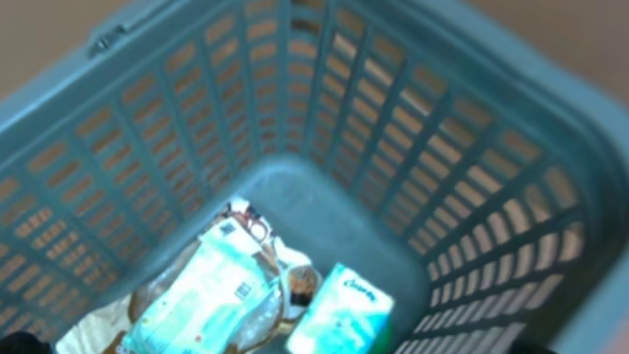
Weighing the point at (618, 213) against the point at (442, 286) for camera distance, the nearer is the point at (618, 213).
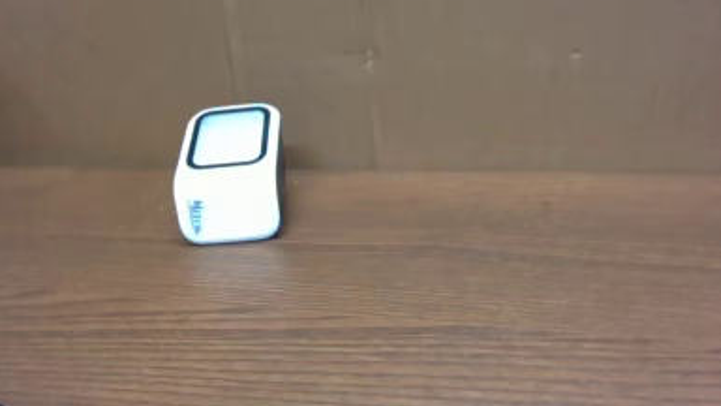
Weighing the point at (539, 68) against the point at (301, 277) for camera distance, the nearer is the point at (301, 277).
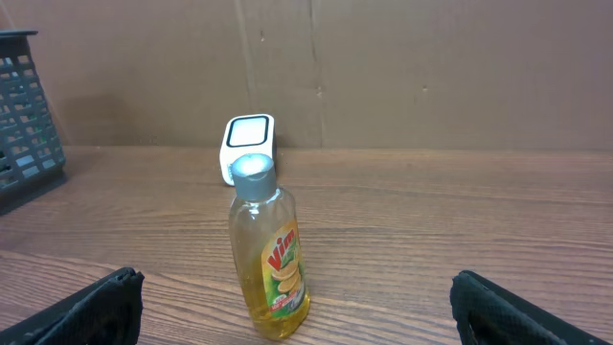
Weighing the point at (421, 198) against the point at (372, 158) for camera distance, the nearer is the point at (421, 198).
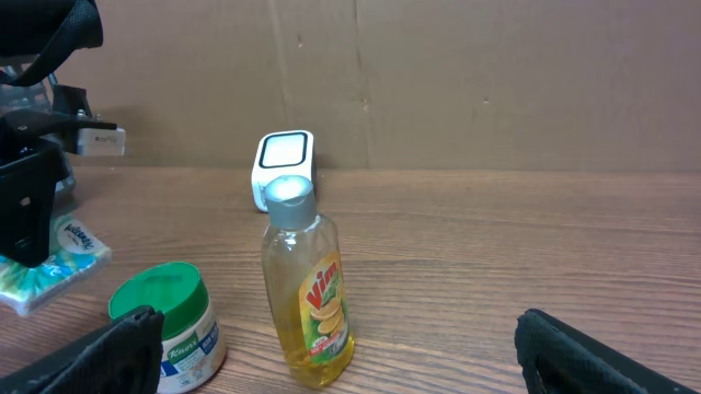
Weighing the point at (133, 363) against the point at (187, 198) for camera distance, the nearer is the point at (133, 363).
